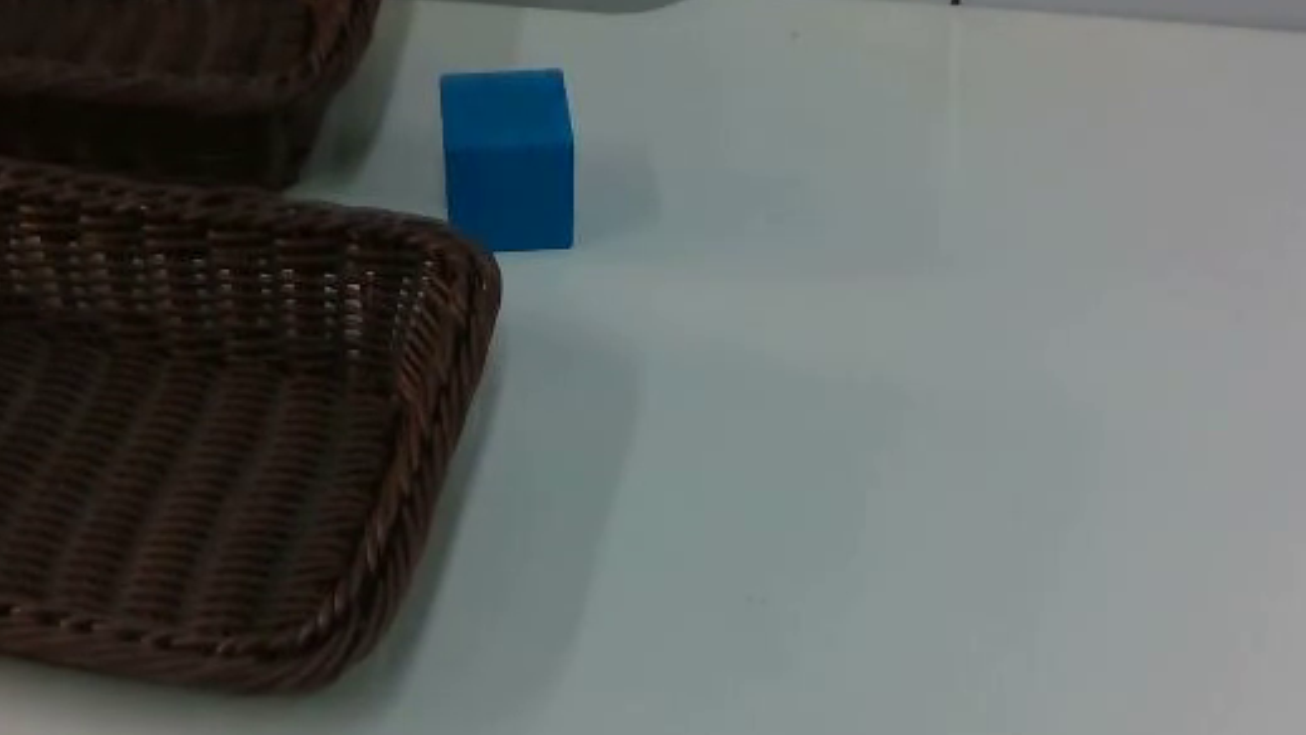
How wide is the blue cube at column 507, row 122 from the gripper's point of view?
4.7 cm

